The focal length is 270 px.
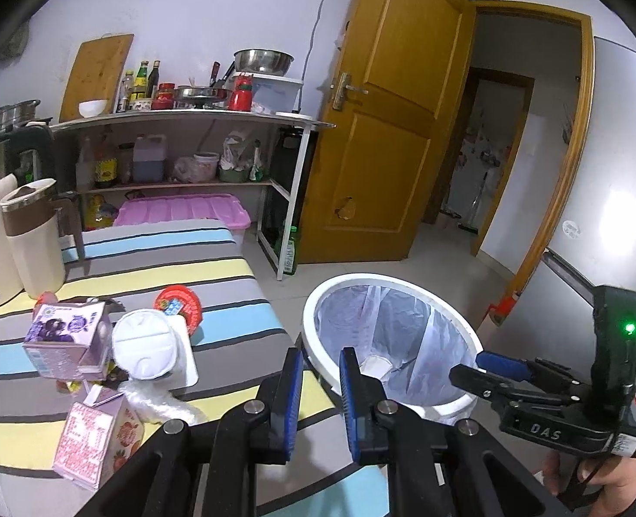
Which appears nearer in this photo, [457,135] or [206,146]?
[206,146]

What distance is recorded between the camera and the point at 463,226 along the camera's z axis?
3065mm

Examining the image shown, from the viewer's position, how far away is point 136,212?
870 mm

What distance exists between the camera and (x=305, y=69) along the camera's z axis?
1160 millimetres

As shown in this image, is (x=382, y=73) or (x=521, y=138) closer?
(x=382, y=73)

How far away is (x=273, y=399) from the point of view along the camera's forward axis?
0.259 ft

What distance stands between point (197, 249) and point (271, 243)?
101.7 cm

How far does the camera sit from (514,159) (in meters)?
1.785

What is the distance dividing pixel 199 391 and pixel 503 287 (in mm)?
2375

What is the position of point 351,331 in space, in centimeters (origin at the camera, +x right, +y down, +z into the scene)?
(5.3, 11.4, 40.5)

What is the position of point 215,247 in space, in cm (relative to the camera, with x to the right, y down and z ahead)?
(-15.9, -2.0, 39.1)

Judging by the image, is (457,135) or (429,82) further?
(457,135)

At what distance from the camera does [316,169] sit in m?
1.171

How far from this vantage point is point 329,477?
14.3 centimetres

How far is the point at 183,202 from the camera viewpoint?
3.358 feet

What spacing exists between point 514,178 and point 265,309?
2.500 m

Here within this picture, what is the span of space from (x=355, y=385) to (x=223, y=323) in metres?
0.207

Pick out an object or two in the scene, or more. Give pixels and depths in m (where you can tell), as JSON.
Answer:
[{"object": "purple carton", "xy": [65, 340]}, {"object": "white cup", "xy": [147, 349], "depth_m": 0.136}, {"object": "red carton", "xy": [95, 440]}]
